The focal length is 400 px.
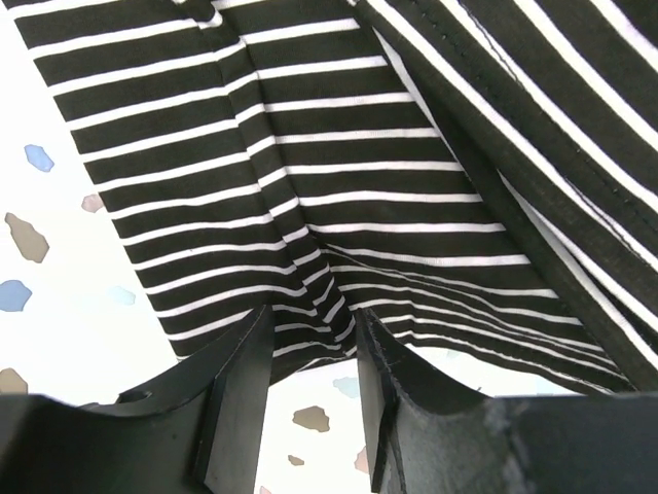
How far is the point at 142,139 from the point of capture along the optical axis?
11.6cm

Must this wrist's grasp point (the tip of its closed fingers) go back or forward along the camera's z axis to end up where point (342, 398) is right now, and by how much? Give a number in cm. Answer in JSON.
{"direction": "forward", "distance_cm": 3.5}

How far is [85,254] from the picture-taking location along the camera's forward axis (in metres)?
0.145

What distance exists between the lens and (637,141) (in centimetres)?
8.9

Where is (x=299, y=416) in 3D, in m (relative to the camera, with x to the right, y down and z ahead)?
(-0.017, 0.077, 0.186)

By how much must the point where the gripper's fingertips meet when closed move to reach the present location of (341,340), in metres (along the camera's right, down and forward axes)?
(0.011, 0.010, 0.007)

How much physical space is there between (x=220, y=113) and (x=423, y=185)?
6.2 cm

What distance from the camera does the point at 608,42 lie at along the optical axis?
0.083 meters

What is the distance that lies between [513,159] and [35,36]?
0.130 metres

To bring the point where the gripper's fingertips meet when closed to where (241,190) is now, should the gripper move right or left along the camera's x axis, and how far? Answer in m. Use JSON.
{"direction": "left", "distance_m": 0.020}

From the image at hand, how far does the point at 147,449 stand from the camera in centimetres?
4.9

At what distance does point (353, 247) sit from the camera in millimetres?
130

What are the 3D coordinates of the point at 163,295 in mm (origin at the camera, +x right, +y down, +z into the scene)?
(-62, 16, 144)

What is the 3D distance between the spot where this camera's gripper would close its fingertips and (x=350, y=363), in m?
0.040

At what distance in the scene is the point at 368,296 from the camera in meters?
0.151

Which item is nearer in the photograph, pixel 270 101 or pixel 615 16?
pixel 615 16

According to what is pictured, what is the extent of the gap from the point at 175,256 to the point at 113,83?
0.056 meters

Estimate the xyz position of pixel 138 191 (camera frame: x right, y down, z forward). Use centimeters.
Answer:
(-6.2, -1.8, 12.5)

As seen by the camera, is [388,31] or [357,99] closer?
[388,31]

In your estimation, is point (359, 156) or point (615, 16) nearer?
point (615, 16)

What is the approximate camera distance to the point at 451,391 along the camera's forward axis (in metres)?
0.076

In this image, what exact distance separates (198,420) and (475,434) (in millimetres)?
46

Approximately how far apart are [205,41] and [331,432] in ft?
0.557

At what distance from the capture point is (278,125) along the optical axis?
11.9cm

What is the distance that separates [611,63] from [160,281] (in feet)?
0.469
